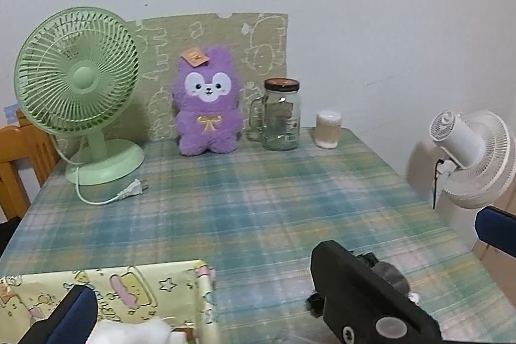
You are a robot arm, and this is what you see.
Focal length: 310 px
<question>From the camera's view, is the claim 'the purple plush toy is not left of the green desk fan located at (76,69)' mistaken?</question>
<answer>No.</answer>
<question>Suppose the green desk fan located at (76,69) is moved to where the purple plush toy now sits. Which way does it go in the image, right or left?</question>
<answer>Right.</answer>
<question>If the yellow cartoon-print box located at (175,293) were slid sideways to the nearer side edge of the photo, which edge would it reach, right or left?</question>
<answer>Left.</answer>
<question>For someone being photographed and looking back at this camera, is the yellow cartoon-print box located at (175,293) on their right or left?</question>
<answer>Right.</answer>
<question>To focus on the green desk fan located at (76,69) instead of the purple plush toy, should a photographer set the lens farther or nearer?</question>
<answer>Nearer.</answer>
